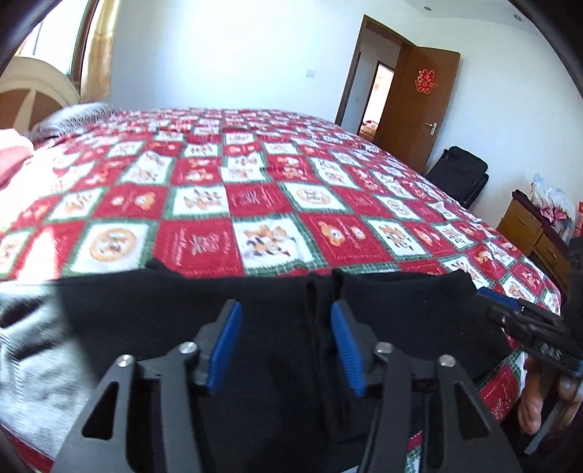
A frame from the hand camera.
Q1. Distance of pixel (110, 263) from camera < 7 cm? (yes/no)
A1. No.

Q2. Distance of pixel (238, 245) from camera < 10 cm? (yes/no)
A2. No.

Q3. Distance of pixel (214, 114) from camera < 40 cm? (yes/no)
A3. No.

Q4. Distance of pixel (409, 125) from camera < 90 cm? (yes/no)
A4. No.

